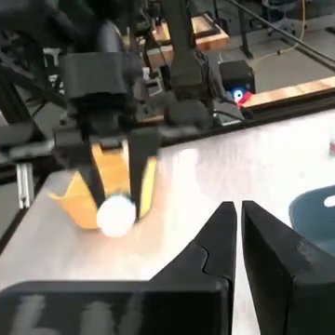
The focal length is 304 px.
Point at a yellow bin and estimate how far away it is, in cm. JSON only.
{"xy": [77, 205], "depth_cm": 42.7}
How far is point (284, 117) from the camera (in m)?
0.661
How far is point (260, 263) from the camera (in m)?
0.080
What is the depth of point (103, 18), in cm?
28.8
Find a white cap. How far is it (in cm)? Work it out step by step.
Location: (114, 216)
Opposite edges: (116, 194), (116, 236)
Apparent size = 236 - 194 = 42 px
Actual size ≈ 3.7 cm
Distance = focal length * actual size / apparent size = 304 * 3.7 / 42 = 26.8 cm
